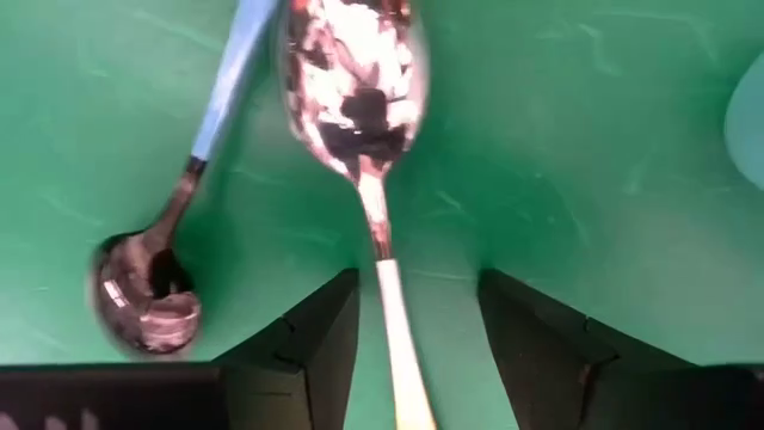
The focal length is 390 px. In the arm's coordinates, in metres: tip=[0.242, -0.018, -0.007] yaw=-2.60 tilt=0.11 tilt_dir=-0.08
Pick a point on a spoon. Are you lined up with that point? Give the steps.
Spoon: at (353, 60)
Going straight down, the gripper lands at: (421, 286)
Offset right in the image: about -0.016 m
Offset up in the image: about 0.059 m
Image right, in the arm's axes = (cos(yaw), sin(yaw)) = (cos(-2.60), sin(-2.60)) = (-0.857, -0.516)
Image up, in the arm's axes = (-sin(yaw), cos(yaw)) = (0.516, -0.857)
Move = offset right * image right + offset up * image up = -0.016 * (-0.857, -0.516) + 0.059 * (0.516, -0.857) = (0.044, -0.042) m
Goal = tip + move = (0.242, -0.018) + (0.044, -0.042) = (0.286, -0.060) m
Length of the move = sqrt(0.044^2 + (-0.042)^2) = 0.061 m
Lined up (within 0.02 m)? 0.061 >= 0.02, so no
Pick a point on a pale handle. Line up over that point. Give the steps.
Pale handle: at (407, 360)
Going straight down, the gripper lands at: (421, 286)
Offset right in the image: about -0.004 m
Offset up in the image: about -0.019 m
Image right, in the arm's axes = (cos(yaw), sin(yaw)) = (cos(-2.60), sin(-2.60)) = (-0.857, -0.516)
Image up, in the arm's axes = (-sin(yaw), cos(yaw)) = (0.516, -0.857)
Move = offset right * image right + offset up * image up = -0.004 * (-0.857, -0.516) + (-0.019) * (0.516, -0.857) = (-0.006, 0.018) m
Goal = tip + move = (0.242, -0.018) + (-0.006, 0.018) = (0.236, 0.000) m
Length of the move = sqrt((-0.006)^2 + 0.018^2) = 0.019 m
Lined up before moving (within 0.02 m)? 0.019 < 0.02, so yes
